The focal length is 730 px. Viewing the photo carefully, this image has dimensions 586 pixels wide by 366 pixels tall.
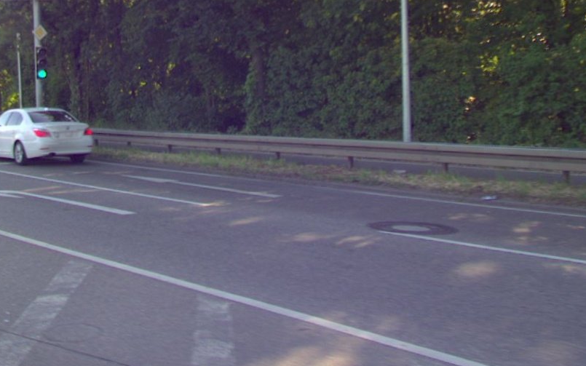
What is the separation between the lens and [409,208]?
11273mm

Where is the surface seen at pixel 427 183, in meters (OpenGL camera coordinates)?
(2.18, 0.02, -12.83)

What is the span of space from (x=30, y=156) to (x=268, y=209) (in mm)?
8689

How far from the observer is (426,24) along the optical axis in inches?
804

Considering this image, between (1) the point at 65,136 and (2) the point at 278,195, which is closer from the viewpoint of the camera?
(2) the point at 278,195

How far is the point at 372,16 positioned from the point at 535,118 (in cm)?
496

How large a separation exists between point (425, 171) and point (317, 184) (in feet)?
7.79

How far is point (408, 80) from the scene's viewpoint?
17.8 metres

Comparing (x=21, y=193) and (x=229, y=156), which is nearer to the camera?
(x=21, y=193)

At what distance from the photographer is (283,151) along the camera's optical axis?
15313mm

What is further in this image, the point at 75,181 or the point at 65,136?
the point at 65,136

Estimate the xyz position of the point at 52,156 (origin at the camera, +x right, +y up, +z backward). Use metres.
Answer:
(-5.52, 0.55, -16.21)

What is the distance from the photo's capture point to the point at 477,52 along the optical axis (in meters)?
16.9

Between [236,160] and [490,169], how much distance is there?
5.25m

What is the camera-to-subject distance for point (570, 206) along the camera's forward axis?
11.1 metres

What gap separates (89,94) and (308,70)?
19491 millimetres

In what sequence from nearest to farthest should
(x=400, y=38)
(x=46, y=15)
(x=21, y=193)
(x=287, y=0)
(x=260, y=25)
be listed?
1. (x=21, y=193)
2. (x=400, y=38)
3. (x=260, y=25)
4. (x=287, y=0)
5. (x=46, y=15)

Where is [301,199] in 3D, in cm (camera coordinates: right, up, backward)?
(11, -25, -1223)

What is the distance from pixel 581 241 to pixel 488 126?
8604 mm

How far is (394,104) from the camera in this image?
717 inches

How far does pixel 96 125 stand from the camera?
55.4ft

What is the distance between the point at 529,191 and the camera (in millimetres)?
11693

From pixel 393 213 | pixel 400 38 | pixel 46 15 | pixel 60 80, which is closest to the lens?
pixel 393 213
